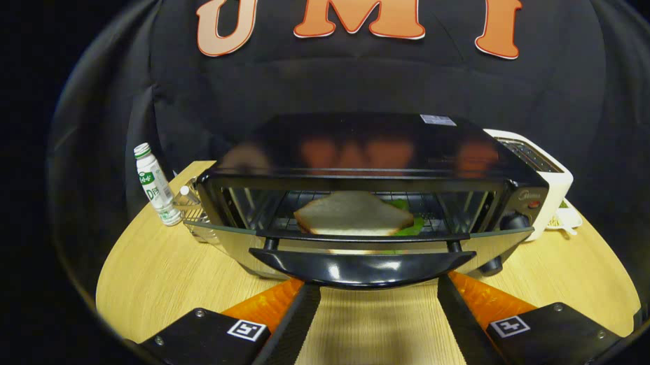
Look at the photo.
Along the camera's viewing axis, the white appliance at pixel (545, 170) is 21.0 centimetres out.
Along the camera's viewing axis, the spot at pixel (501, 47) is 38.8 centimetres out.
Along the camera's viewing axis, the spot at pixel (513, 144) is 29.6 centimetres out.
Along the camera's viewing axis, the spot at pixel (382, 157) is 18.3 centimetres out.
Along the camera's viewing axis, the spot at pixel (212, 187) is 18.9 centimetres out.
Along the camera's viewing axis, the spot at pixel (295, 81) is 58.5 centimetres out.
